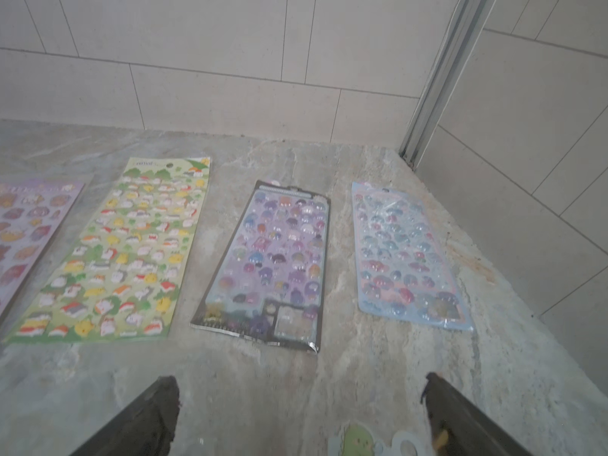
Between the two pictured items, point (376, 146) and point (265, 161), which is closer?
point (265, 161)

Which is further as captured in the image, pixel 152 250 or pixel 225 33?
pixel 225 33

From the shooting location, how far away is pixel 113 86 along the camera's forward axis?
0.363 metres

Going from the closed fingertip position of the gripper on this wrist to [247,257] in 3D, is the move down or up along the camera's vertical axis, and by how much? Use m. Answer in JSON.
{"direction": "up", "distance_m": 0.030}

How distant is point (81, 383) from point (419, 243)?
0.296 metres

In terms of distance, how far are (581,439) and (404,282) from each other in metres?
0.138

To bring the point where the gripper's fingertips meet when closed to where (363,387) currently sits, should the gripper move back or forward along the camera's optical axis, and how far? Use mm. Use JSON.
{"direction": "forward", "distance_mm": 71}

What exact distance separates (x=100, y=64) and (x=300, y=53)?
272mm

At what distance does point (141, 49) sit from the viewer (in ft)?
1.140

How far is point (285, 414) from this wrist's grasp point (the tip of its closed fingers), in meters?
0.072

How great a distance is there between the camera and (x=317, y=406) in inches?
5.96

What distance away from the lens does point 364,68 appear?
0.411 m

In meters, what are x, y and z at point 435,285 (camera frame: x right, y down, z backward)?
(0.122, 0.051, -0.238)

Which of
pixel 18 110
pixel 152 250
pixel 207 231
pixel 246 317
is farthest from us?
pixel 18 110

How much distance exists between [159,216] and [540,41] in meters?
0.448

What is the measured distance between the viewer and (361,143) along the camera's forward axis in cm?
48.1

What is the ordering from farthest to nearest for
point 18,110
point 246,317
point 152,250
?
point 18,110
point 152,250
point 246,317

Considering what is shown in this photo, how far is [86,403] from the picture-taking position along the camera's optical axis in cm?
13.4

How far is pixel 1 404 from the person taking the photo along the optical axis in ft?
0.420

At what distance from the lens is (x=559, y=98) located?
28.1 centimetres

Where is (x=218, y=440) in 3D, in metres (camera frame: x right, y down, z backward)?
(-0.047, 0.107, -0.132)

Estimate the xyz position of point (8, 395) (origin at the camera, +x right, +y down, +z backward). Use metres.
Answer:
(-0.162, 0.085, -0.131)

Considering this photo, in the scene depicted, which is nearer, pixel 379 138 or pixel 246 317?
pixel 246 317

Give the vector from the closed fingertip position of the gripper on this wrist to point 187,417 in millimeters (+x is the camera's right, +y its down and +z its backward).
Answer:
(-64, 44, -44)

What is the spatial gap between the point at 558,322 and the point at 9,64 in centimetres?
70.7

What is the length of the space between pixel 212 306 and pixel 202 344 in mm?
27

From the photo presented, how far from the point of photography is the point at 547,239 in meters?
0.284
